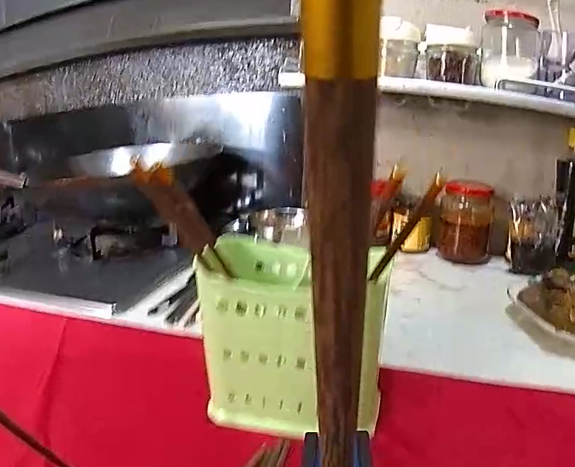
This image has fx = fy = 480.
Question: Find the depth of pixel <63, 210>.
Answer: It's roughly 0.669 m from the lens.

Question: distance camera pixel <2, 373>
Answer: I'd say 0.433 m.

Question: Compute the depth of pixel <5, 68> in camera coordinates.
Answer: Close to 0.986 m.

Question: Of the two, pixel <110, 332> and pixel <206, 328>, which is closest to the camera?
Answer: The nearer one is pixel <206, 328>.

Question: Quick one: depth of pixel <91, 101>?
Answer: 0.989 m.

